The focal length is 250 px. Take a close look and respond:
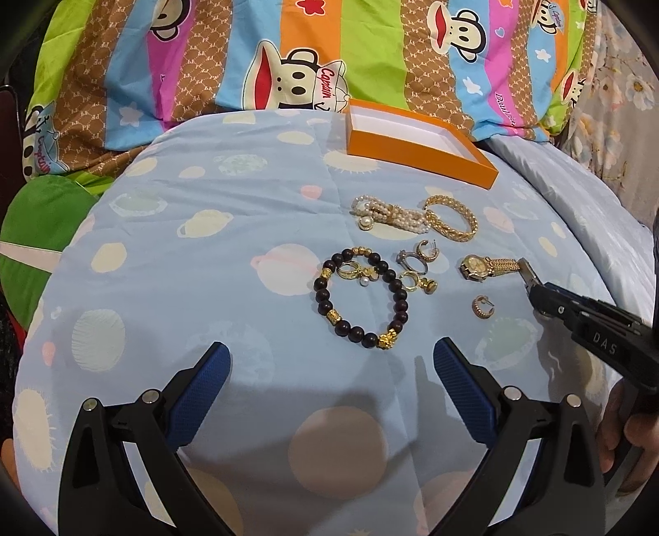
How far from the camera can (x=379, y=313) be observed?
14.7 centimetres

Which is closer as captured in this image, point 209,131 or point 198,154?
point 198,154

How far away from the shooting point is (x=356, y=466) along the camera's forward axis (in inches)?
3.57

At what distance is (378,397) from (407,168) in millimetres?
255

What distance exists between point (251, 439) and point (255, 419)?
0.41 inches

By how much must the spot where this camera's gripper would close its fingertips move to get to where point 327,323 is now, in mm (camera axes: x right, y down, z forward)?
(-1, -4, 8)

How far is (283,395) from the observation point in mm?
110

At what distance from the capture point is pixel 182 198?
19.3 cm

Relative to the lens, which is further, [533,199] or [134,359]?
[533,199]

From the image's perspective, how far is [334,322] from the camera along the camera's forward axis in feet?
0.445

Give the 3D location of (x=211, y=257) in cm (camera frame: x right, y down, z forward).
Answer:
(-7.9, -0.7, 15.7)

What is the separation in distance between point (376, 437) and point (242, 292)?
0.357 ft

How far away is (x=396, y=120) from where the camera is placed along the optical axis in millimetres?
406

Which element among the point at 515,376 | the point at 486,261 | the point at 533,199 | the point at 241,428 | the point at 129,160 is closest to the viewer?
the point at 241,428

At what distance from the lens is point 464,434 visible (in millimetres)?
101

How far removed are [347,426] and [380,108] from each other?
0.479 metres

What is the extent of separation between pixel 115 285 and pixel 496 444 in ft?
0.700

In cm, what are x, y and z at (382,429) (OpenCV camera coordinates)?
(2.6, 7.8, 10.3)

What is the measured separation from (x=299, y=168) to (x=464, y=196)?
188 millimetres

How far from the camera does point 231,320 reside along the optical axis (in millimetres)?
131

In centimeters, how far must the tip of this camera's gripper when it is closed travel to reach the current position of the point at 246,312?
4.8

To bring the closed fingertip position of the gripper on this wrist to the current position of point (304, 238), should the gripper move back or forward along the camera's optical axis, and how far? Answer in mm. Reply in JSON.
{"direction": "forward", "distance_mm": 48}

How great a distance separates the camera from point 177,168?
0.226 meters

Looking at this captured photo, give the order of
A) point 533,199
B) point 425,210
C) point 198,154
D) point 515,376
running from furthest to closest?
point 533,199 → point 198,154 → point 425,210 → point 515,376

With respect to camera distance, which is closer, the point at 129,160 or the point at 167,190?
the point at 167,190

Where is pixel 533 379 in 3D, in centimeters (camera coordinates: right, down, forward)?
(14.2, 7.8, 12.1)

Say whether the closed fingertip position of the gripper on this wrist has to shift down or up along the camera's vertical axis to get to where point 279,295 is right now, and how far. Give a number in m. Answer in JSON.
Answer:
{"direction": "up", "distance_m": 0.018}
